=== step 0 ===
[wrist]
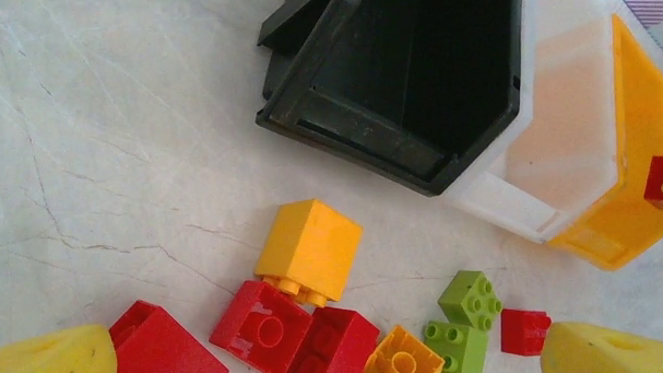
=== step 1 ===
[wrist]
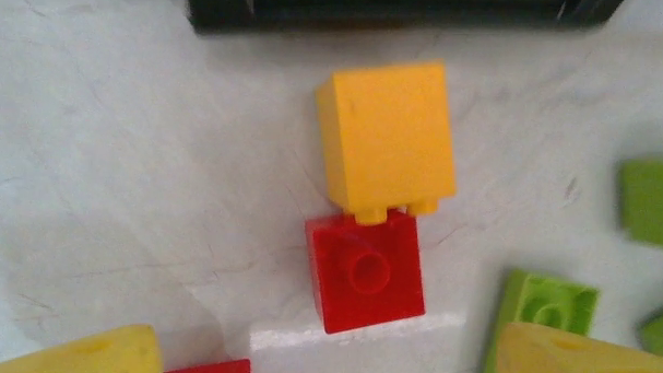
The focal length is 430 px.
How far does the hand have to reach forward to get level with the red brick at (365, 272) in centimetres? 3.8
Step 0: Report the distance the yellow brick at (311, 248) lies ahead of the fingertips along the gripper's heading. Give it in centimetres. 9.3
